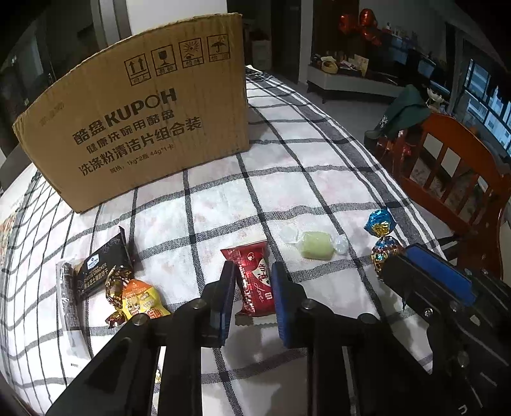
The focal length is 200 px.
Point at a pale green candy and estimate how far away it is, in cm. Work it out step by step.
Pixel: (316, 246)
Edges: (314, 259), (317, 231)
Span in pixels = √((317 - 314)² + (259 - 231)²) = 28 px
Actual span ≈ 2.1 cm
Distance = focal length · actual span / span in pixels = 200 · 2.1 / 28 = 15.0 cm
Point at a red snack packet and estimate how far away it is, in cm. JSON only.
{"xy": [254, 285], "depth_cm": 11.5}
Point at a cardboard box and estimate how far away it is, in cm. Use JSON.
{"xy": [156, 104], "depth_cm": 12.9}
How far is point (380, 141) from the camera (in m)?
0.315
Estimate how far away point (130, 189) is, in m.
0.191
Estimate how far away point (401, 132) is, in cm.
26.7
